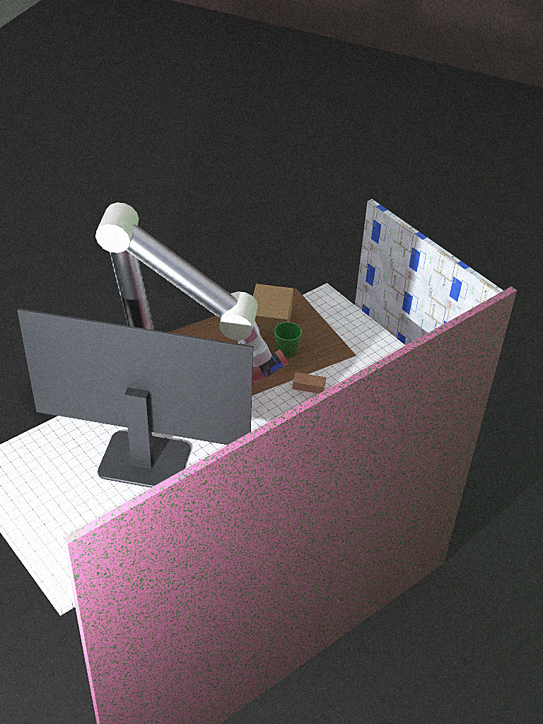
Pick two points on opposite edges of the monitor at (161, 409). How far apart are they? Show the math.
Real size ≈ 56.9 cm
Edge pixels: (33, 389), (250, 424)
Apparent size = √((250 - 33)² + (424 - 389)²) = 220 px
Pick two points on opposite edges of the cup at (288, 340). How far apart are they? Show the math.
Real size ≈ 6.8 cm
Edge pixels: (276, 340), (299, 340)
Apparent size = 299 - 276 = 23 px
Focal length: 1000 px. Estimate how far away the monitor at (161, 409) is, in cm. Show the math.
Depth = focal length × real size / apparent size = 1000 × 56.9 / 220 = 258.6 cm
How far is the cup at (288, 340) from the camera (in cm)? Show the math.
Depth = focal length × real size / apparent size = 1000 × 6.8 / 23 = 295.7 cm
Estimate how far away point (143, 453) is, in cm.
260.3
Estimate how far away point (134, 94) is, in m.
5.604
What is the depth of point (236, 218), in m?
4.790
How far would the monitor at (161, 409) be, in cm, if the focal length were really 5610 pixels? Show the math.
Depth = focal length × real size / apparent size = 5610 × 56.9 / 220 = 1451.0 cm
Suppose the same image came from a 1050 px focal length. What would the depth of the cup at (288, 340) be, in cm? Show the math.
Depth = focal length × real size / apparent size = 1050 × 6.8 / 23 = 310.4 cm
